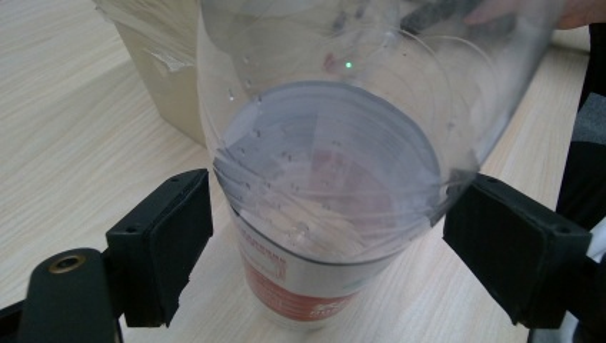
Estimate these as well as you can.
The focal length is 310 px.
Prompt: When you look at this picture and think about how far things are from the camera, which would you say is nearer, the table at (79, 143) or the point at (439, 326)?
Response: That's the point at (439, 326).

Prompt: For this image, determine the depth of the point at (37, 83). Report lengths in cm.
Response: The depth is 28.4 cm.

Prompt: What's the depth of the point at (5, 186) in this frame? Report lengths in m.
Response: It's about 0.220 m away.

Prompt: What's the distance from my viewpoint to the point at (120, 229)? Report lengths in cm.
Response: 6.6 cm from the camera.

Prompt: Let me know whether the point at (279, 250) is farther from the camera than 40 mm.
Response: yep

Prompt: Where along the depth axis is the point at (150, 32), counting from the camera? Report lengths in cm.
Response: It's 16.6 cm away.

